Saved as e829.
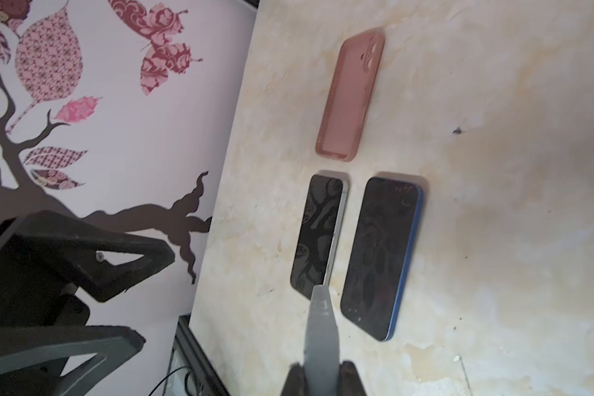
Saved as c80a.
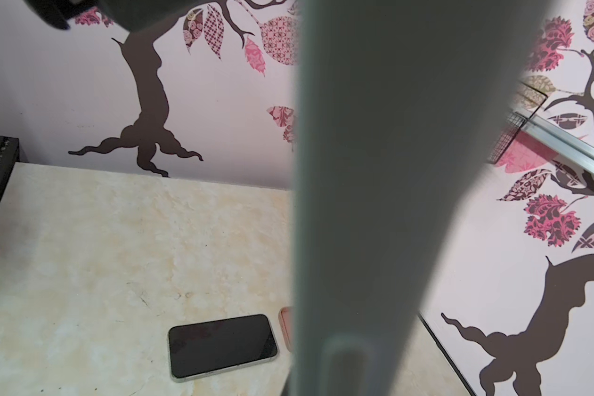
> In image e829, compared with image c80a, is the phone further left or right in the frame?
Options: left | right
right
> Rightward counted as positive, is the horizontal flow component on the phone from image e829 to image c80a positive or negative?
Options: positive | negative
negative
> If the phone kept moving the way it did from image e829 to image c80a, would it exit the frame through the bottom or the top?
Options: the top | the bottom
the bottom
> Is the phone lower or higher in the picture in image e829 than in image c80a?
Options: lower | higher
higher
